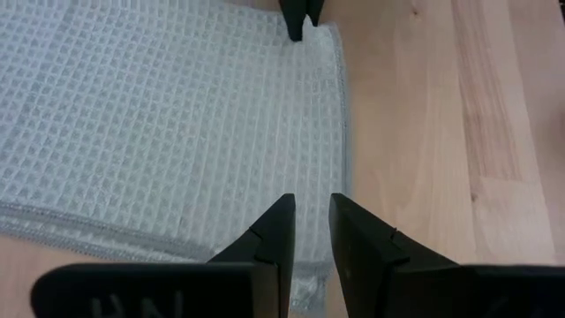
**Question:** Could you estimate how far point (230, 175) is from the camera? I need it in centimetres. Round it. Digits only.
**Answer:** 17

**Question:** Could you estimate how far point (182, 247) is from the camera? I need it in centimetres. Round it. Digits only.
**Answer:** 15

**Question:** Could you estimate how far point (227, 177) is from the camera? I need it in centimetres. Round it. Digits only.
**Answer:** 17

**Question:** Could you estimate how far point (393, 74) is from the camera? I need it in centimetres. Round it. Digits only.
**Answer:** 21

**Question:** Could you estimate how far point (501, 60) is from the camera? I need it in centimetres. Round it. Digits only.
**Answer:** 22

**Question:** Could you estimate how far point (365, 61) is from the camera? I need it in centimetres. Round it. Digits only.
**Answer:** 21

